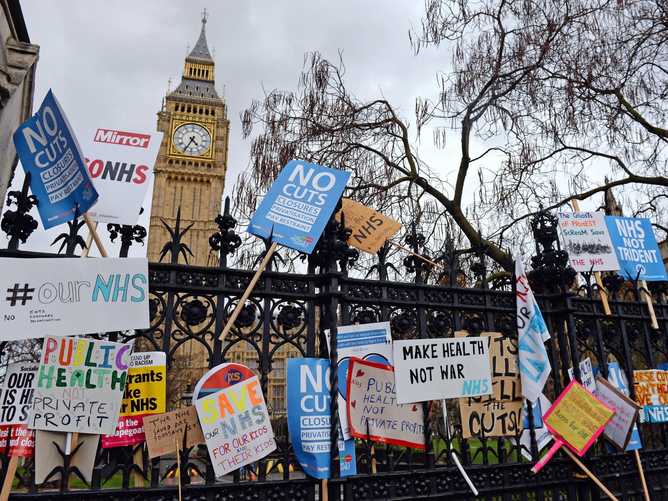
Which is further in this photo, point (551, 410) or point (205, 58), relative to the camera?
point (205, 58)

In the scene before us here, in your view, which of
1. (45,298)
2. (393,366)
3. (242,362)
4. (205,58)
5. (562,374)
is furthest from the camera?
(205,58)

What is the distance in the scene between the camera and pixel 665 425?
5621 millimetres

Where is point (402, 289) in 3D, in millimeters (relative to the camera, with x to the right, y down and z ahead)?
(644, 367, 4441)

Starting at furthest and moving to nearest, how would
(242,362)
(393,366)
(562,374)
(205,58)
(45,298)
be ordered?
1. (205,58)
2. (242,362)
3. (562,374)
4. (393,366)
5. (45,298)

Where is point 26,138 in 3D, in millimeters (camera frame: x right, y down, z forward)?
(-2529, -919, 3852)

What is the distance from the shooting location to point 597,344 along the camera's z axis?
17.5ft

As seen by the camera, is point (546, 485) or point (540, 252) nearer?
point (546, 485)

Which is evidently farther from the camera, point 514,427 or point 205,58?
point 205,58

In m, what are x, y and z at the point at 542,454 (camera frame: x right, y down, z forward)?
(2.32, 2.27, 5.23)

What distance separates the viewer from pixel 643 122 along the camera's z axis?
26.9 ft

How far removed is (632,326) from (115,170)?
6067 mm

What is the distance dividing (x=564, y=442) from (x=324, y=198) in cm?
336

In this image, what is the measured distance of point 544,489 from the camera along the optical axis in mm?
4473

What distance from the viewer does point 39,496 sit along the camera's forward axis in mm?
3076

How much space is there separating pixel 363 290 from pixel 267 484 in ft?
5.85

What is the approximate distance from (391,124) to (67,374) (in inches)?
277

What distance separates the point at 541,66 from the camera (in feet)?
24.7

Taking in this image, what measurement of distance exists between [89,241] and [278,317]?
5.30 ft

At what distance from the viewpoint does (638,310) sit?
18.8 feet

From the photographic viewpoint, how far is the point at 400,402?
4.02 metres

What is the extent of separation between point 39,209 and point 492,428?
4.42m

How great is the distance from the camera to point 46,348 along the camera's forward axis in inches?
127
